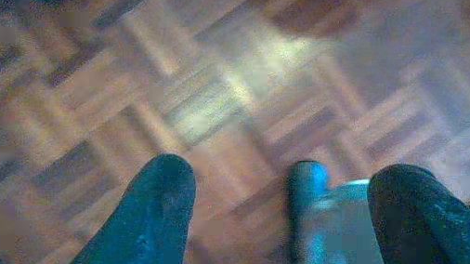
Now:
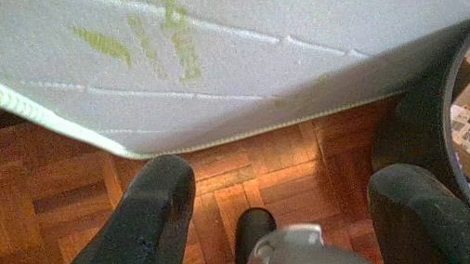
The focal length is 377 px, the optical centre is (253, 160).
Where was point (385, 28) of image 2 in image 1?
out of view
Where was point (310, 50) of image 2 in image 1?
out of view
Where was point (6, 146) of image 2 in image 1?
out of view
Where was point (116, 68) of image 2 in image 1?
out of view
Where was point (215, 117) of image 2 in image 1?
out of view
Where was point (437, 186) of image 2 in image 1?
on the gripper
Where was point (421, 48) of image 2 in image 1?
out of view
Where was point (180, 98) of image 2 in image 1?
out of view
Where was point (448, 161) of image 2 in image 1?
out of view
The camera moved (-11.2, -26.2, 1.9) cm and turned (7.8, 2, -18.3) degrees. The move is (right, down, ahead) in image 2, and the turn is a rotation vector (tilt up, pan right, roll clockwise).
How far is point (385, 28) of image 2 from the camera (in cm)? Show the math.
Same point in image 1: out of view, so can't triangulate
Estimated depth ≈ 31.1 cm
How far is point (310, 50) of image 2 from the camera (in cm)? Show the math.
Same point in image 1: out of view, so can't triangulate
Estimated depth ≈ 30.7 cm
